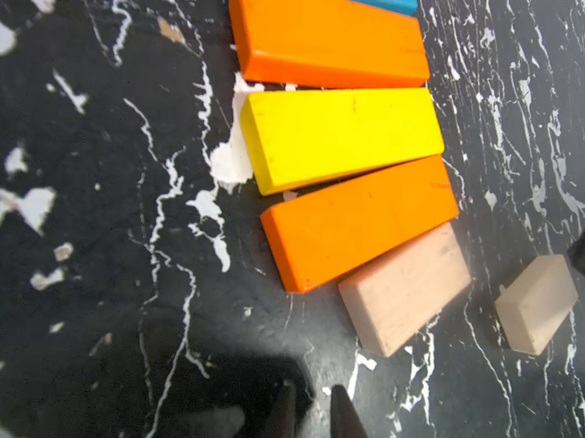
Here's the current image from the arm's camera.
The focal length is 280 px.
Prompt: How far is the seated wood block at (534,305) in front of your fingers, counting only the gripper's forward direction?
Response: About 2 inches along the axis.

